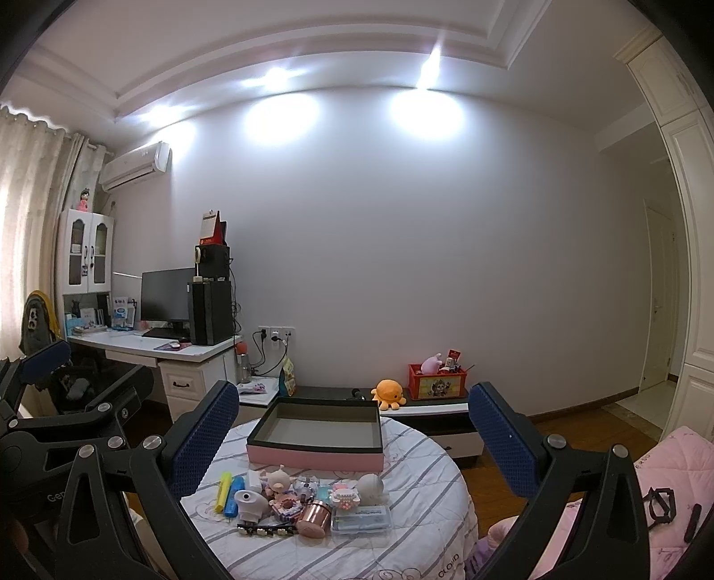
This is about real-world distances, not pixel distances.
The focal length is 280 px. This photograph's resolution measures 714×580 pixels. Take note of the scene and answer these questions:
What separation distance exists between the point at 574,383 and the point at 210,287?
2.78m

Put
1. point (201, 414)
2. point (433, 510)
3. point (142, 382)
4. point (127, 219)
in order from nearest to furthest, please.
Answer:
1. point (201, 414)
2. point (142, 382)
3. point (433, 510)
4. point (127, 219)

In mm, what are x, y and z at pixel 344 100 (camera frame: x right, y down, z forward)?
(-52, -1512, 1615)

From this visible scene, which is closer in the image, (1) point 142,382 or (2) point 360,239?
(1) point 142,382

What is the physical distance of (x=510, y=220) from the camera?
1.63 meters

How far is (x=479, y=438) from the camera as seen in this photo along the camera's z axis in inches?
52.04

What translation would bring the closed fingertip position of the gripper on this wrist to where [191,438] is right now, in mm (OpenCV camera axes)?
(-53, 6, -59)

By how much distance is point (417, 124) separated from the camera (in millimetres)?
1606

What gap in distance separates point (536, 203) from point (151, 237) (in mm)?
3000

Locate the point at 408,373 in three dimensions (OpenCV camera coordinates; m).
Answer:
(0.374, 0.441, 1.725)

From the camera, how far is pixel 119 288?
1810 mm

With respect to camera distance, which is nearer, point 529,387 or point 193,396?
point 193,396

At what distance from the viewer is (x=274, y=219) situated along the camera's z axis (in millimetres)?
1696

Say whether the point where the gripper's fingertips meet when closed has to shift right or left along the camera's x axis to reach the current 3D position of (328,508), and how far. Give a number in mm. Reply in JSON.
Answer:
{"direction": "left", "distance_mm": 37}

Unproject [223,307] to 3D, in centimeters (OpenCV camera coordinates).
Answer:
(-77.8, 1.2, 155.8)

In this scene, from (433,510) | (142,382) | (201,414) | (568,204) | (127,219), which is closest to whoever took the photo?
(201,414)

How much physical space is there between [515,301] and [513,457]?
6.333 feet

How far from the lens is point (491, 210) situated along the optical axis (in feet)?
5.35

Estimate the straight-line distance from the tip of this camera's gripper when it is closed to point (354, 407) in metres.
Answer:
0.62

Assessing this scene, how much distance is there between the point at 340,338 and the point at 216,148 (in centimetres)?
171.6

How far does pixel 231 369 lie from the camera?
5.111 ft

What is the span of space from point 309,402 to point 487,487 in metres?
1.19

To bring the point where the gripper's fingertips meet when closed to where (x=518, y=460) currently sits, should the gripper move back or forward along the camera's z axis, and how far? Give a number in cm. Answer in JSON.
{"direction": "back", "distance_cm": 6.4}

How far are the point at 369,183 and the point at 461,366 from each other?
1348mm

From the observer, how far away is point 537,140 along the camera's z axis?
5.100 feet

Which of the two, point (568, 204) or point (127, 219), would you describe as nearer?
point (568, 204)

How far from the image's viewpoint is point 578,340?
1.66m
